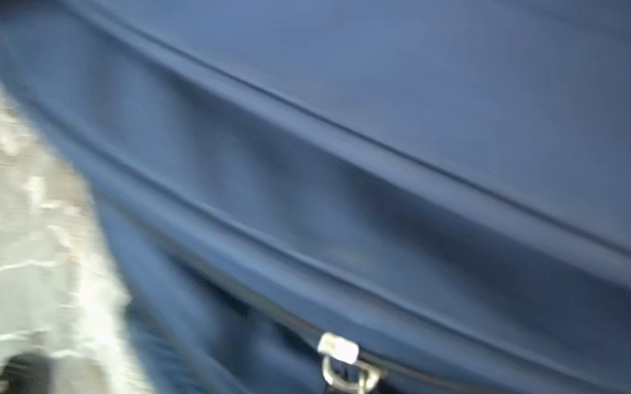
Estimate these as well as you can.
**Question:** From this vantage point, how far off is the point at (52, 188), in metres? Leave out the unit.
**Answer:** 0.278

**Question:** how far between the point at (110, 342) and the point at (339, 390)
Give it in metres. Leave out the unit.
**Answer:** 0.186

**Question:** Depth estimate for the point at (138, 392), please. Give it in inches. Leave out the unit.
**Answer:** 8.5

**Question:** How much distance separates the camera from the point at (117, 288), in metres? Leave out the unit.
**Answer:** 0.235

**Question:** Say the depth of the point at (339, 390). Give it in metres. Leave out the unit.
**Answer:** 0.086

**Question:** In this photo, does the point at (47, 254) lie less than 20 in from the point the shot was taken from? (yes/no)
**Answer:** yes

